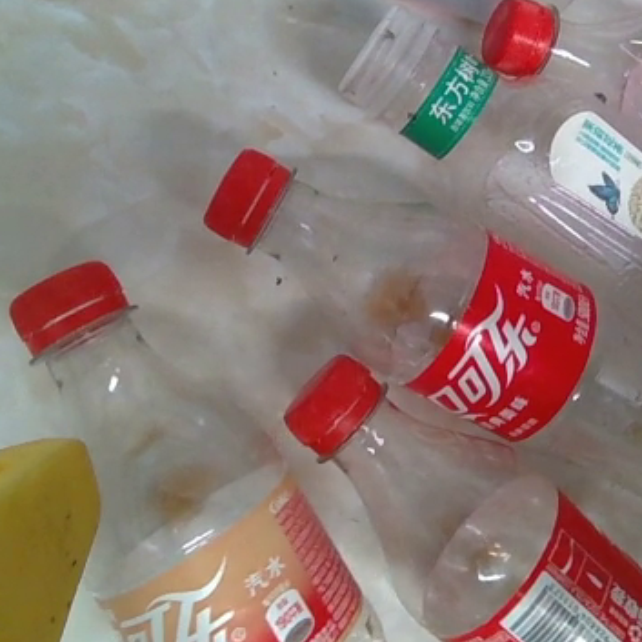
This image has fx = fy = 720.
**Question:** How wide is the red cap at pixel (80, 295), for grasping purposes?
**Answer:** 17mm

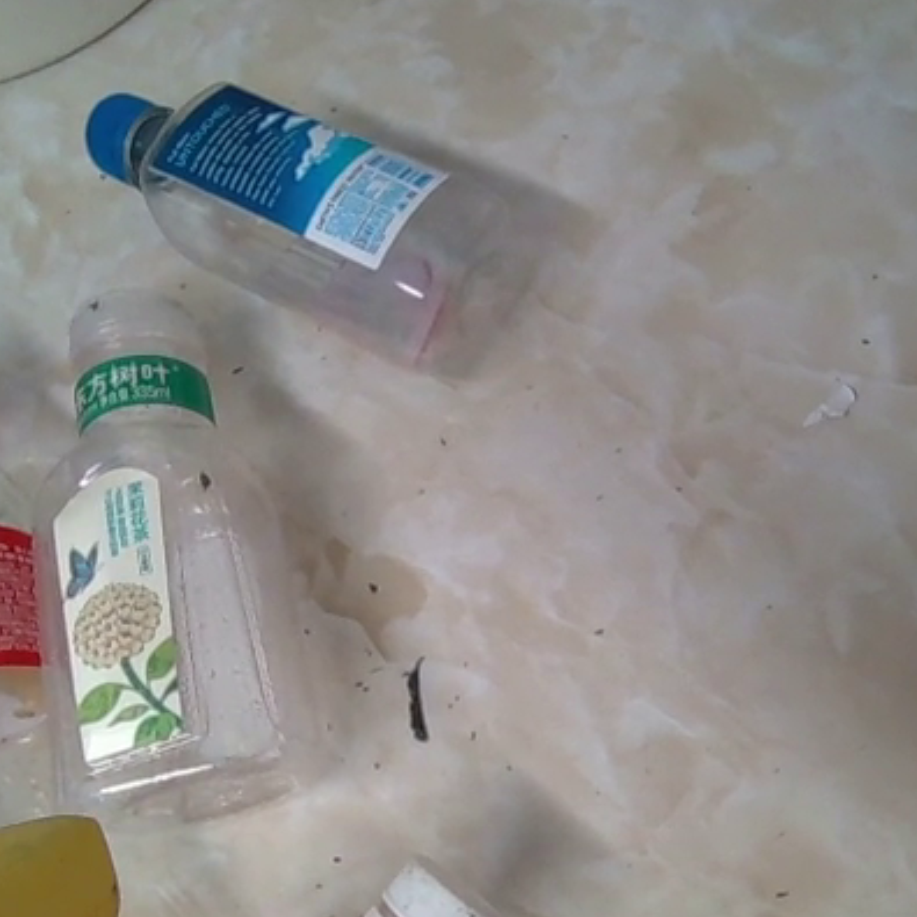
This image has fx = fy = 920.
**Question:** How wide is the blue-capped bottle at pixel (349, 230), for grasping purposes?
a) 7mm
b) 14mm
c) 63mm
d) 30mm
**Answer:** c

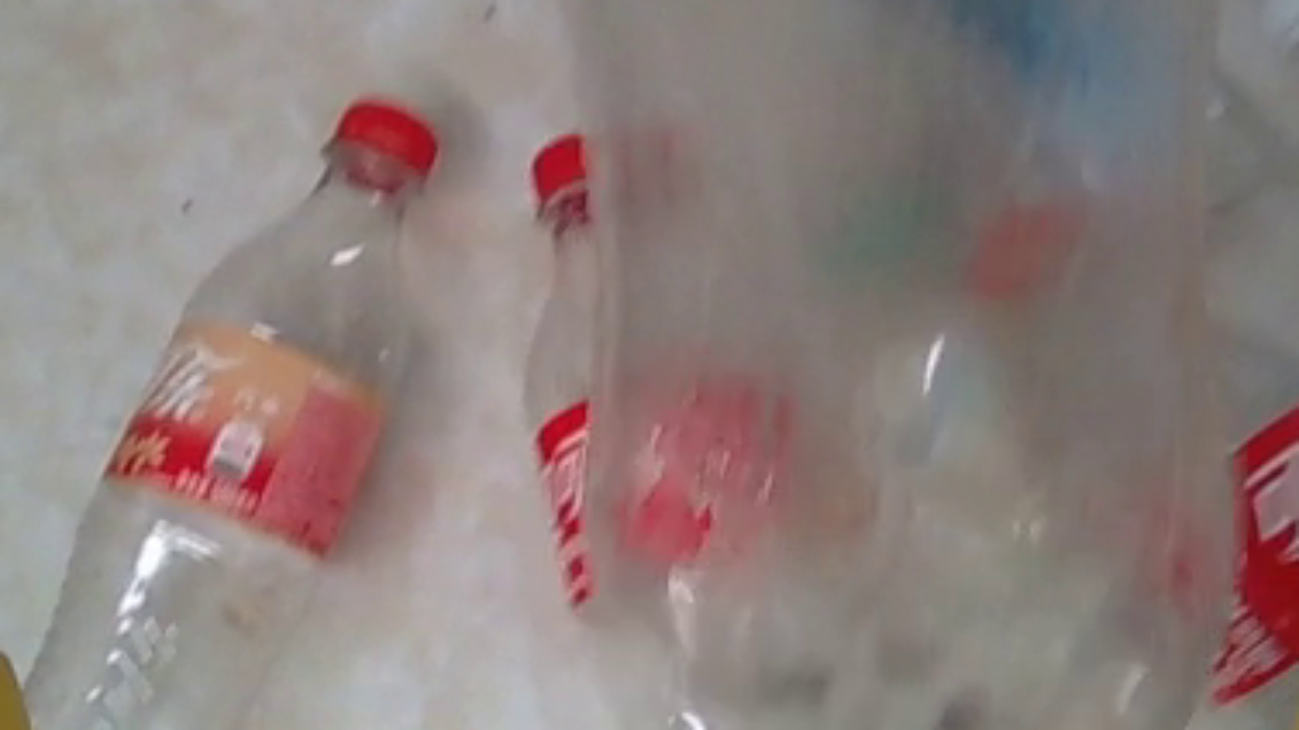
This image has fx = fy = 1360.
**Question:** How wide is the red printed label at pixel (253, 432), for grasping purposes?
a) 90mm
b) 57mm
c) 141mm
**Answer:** b

